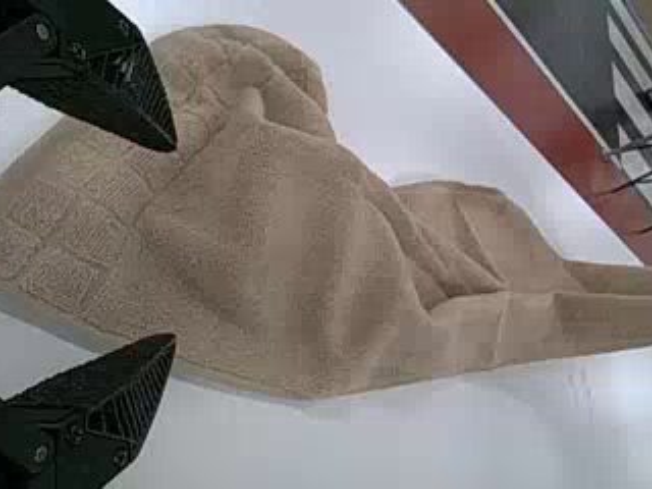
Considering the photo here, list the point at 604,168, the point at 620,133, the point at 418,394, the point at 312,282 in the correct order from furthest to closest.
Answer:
the point at 620,133
the point at 604,168
the point at 418,394
the point at 312,282

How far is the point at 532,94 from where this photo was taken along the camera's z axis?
9.121ft

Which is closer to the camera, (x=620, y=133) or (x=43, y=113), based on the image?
(x=43, y=113)

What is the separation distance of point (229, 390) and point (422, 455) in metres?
0.17

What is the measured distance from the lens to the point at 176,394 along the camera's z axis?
0.24 meters

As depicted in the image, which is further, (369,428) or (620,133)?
(620,133)

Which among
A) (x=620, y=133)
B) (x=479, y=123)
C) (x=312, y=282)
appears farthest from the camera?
(x=620, y=133)

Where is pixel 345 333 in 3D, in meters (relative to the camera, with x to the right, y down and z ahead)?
(0.014, 0.063, 0.313)

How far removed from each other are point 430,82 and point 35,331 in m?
0.44

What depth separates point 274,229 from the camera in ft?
0.99

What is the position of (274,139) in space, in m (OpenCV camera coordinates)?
(-0.036, -0.074, 0.311)

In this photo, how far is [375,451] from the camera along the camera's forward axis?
31.1cm

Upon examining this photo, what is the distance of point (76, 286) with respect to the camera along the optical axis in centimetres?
23.0

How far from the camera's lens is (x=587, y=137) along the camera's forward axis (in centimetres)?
318.6

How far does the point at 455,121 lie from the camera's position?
50.2 cm

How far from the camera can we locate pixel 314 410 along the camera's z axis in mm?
293

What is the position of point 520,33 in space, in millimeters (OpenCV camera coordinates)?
(1335, -1447, 2950)

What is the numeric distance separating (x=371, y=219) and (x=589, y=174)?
3267mm

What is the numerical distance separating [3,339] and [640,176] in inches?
179.37

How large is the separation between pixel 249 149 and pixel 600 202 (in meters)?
3.29

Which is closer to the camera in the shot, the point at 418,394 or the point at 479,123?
the point at 418,394

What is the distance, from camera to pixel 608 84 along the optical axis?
12.852 feet

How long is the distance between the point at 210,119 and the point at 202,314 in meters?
0.14
